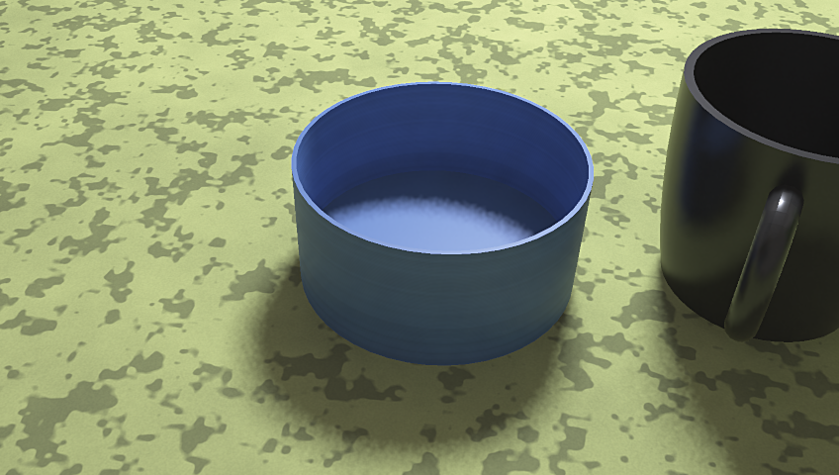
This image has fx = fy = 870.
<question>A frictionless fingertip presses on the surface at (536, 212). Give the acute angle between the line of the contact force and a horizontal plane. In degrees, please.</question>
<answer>roughly 90°</answer>
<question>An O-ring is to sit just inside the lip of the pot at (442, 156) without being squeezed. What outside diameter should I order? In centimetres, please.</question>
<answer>roughly 9.8 cm</answer>
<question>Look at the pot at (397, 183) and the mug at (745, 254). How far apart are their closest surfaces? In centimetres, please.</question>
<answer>roughly 2.6 cm</answer>
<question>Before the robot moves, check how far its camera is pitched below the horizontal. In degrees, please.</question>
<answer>roughly 39°</answer>
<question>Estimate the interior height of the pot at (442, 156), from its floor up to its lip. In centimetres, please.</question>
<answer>roughly 4.0 cm</answer>
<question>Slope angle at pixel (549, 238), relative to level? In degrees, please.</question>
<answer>roughly 89°</answer>
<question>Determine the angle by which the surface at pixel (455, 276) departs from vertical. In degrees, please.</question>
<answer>roughly 0°</answer>
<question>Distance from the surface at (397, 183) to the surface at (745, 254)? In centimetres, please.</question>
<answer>roughly 13.7 cm</answer>
